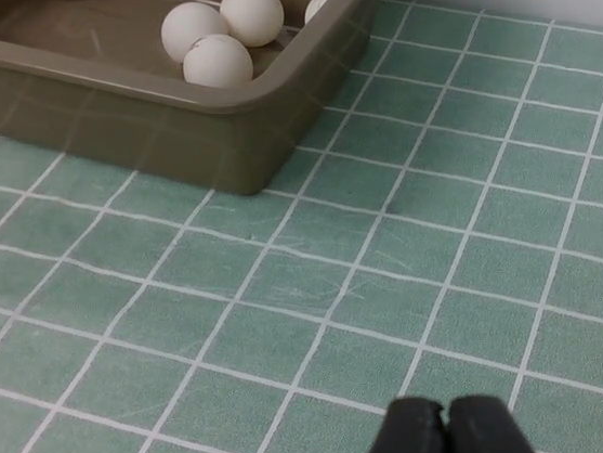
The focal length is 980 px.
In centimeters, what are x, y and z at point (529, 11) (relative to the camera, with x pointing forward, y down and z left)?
(64.9, -14.5, -15.4)

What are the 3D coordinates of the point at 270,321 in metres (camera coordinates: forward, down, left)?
(0.476, 0.045, 0.015)

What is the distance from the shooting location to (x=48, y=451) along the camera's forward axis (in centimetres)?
43.6

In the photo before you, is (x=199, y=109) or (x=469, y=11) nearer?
(x=199, y=109)

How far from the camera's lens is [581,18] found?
0.637m

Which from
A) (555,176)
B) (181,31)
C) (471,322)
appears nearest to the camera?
(471,322)

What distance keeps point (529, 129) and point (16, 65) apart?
0.280 m

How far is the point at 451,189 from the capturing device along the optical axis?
53.2 cm

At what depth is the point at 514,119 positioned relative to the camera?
57.2cm

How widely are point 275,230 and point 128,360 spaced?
10.4 cm

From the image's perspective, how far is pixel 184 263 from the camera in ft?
1.678

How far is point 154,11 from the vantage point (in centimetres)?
69.3

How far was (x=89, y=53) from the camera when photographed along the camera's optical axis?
660 millimetres

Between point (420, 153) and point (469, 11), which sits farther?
point (469, 11)

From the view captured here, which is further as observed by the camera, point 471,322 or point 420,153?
point 420,153

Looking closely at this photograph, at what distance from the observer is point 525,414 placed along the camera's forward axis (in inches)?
16.50

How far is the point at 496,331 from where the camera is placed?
1.491 feet

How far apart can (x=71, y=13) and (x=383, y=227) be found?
1.021 feet

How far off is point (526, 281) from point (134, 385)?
192 mm

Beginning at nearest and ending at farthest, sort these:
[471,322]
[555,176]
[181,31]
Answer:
1. [471,322]
2. [555,176]
3. [181,31]

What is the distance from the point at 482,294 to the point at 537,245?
1.76 inches

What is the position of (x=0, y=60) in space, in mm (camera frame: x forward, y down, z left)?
(506, -82, 147)

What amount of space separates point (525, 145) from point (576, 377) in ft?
0.549
